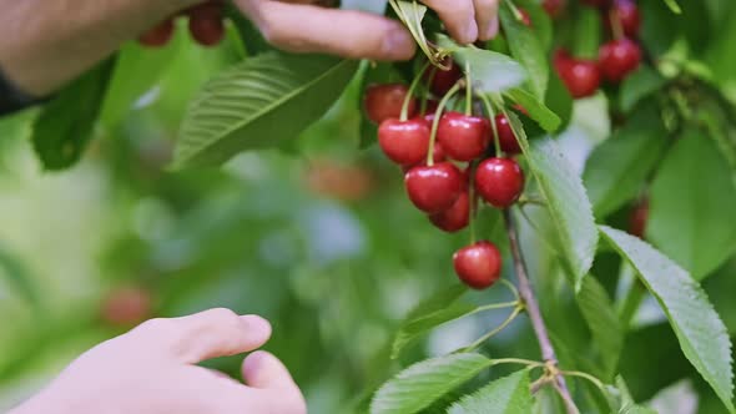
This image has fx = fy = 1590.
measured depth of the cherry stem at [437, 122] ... 24.2 inches.
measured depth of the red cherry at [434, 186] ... 23.9 inches.
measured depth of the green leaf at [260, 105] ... 26.1 inches.
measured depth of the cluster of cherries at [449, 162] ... 24.5 inches.
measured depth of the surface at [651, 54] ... 30.3 inches.
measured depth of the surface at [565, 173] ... 22.8 inches.
